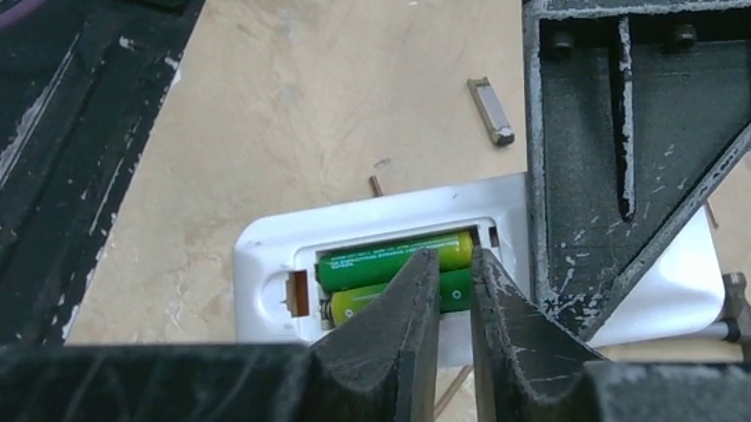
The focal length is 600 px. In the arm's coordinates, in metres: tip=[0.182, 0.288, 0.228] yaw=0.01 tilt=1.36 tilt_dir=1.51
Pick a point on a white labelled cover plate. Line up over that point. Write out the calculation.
White labelled cover plate: at (672, 305)
Where the gripper would land: (334, 399)
Error right in the image ≈ 0.053 m
Error up in the image ≈ -0.009 m, after correcting for the viewing angle (in raw pixels, the point is above the landing spot)
Image right, in the arm's axes = (cos(yaw), sin(yaw)) = (cos(0.01), sin(0.01)) = (1.000, 0.010)
Image up, in the arm's axes = (-sin(yaw), cos(yaw)) = (-0.010, 1.000)
Move = error right × image right + error up × image up = 0.053 × (1.000, 0.010) + (-0.009) × (-0.010, 1.000) = (0.053, -0.008) m
New position = tip + move = (0.182, 0.288) + (0.053, -0.008) = (0.235, 0.280) m
Length of the move = √(0.053² + (-0.008)²) = 0.054 m
Lined up before moving (within 0.02 m)? 0.054 ≥ 0.02, so no
